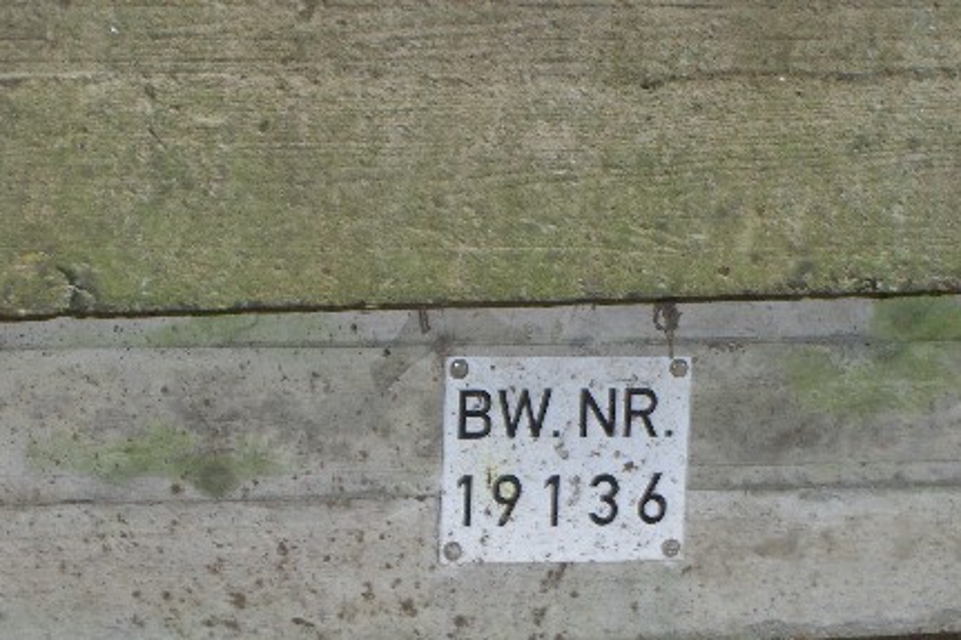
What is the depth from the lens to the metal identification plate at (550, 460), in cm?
296.4
